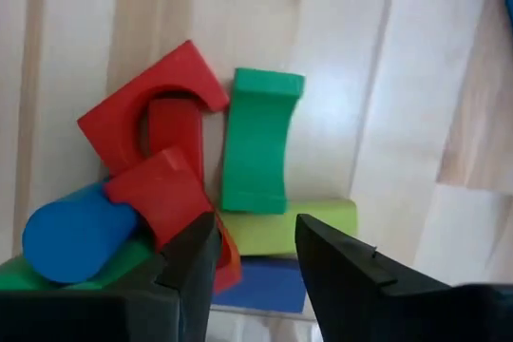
Horizontal alignment with the blue block near (78, 228) requires moving which way, left or right? Left
how far should the hand go to the side and up or down to be in front of the green block near (266, 90) Right: 0.5 cm, up: 4.3 cm
How far ahead along the tool axis is the green block near (266, 90) from the TCP? 3.5 cm
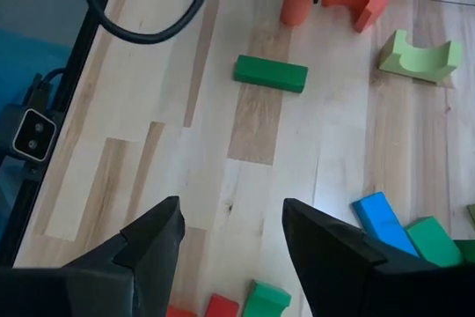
Horizontal alignment with the orange cylinder near (291, 18) requires moving which way, left or right? Right
how far should the hand go to the side and up or down to be in front of the green bar near (274, 74) Right: 5.9 cm, up: 3.6 cm
How far ahead along the tool axis is the orange cylinder near (291, 18) from the TCP? 25.7 cm
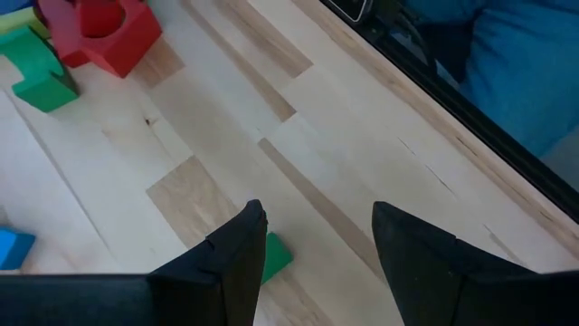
Horizontal alignment with the green block near (278, 254) requires moving which way, left or right? Left
how far should the hand go to the side and up or down to be in front of the red block near (115, 51) Left: 15.5 cm, up: 6.2 cm
How far ahead along the tool axis is the red block near (115, 51) from the TCP? 15.8 cm
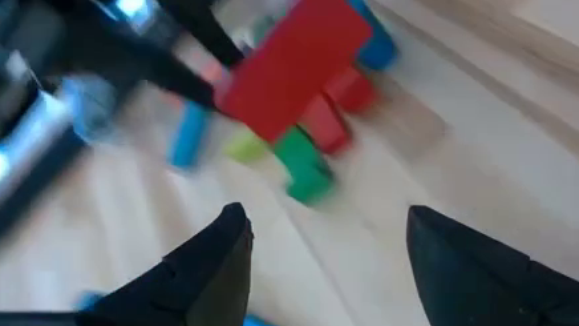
Horizontal alignment with the green block near (246, 148) requires moving which way, left or right? Left
how far should the hand go to the side and up or down to be in front of the red block near (314, 43) Left: 0.1 cm, up: 3.8 cm
How far ahead along the tool axis is the green block near (246, 148) from the TCP? 26.5 cm
